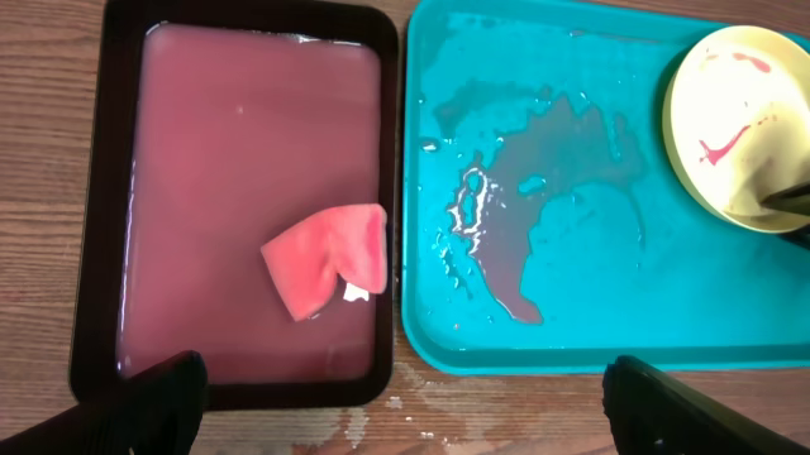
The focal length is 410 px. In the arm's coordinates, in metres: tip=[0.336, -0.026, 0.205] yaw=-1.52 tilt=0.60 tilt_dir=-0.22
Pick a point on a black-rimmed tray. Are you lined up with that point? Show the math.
Black-rimmed tray: pixel (89, 254)
Where the gripper would land if lowered straight down: (351, 308)
Gap right in the image ~ -0.160 m
Gap up in the image ~ 0.034 m
Image right, in the arm's axes = (cos(yaw), sin(yaw)) = (cos(-1.52), sin(-1.52)) = (0.051, -0.999)
Image up, in the arm's axes = (-sin(yaw), cos(yaw)) = (0.999, 0.051)
Move = gap right * image right + gap up * image up = -0.160 * (0.051, -0.999) + 0.034 * (0.999, 0.051) = (0.026, 0.162) m
New position = tip + move = (0.336, -0.026) + (0.026, 0.162) = (0.362, 0.136) m
Distance to move = sqrt(0.026**2 + 0.162**2) = 0.164 m
Lined up (within 0.02 m)? 0.164 >= 0.02, so no
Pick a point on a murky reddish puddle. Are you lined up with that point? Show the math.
Murky reddish puddle: pixel (532, 190)
Where the gripper would land if lowered straight down: (351, 308)
Gap right in the image ~ 0.143 m
Gap up in the image ~ 0.094 m
Image right, in the arm's axes = (cos(yaw), sin(yaw)) = (cos(-1.52), sin(-1.52)) = (0.051, -0.999)
Image up, in the arm's axes = (-sin(yaw), cos(yaw)) = (0.999, 0.051)
Move = gap right * image right + gap up * image up = 0.143 * (0.051, -0.999) + 0.094 * (0.999, 0.051) = (0.101, -0.138) m
New position = tip + move = (0.336, -0.026) + (0.101, -0.138) = (0.437, -0.164) m
Distance to move = sqrt(0.101**2 + (-0.138)**2) = 0.171 m
Lined up (within 0.02 m)? 0.171 >= 0.02, so no
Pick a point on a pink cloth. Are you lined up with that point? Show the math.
Pink cloth: pixel (330, 258)
Where the gripper would land if lowered straight down: (351, 308)
Gap right in the image ~ -0.015 m
Gap up in the image ~ 0.035 m
Image right, in the arm's axes = (cos(yaw), sin(yaw)) = (cos(-1.52), sin(-1.52)) = (0.051, -0.999)
Image up, in the arm's axes = (-sin(yaw), cos(yaw)) = (0.999, 0.051)
Move = gap right * image right + gap up * image up = -0.015 * (0.051, -0.999) + 0.035 * (0.999, 0.051) = (0.034, 0.017) m
New position = tip + move = (0.336, -0.026) + (0.034, 0.017) = (0.370, -0.009) m
Distance to move = sqrt(0.034**2 + 0.017**2) = 0.038 m
Lined up (within 0.02 m)? 0.038 >= 0.02, so no
